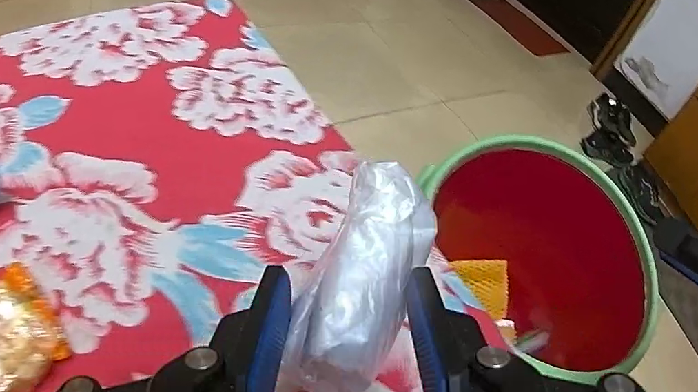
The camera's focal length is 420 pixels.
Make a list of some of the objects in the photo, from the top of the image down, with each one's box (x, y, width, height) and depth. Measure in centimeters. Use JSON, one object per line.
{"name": "black shoe", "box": [588, 92, 47, 55], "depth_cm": 157.8}
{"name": "black shoe", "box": [580, 128, 54, 40], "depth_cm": 141.1}
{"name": "black shoe", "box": [614, 163, 53, 62], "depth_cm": 131.6}
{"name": "yellow sponge", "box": [450, 260, 59, 60], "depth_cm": 50.8}

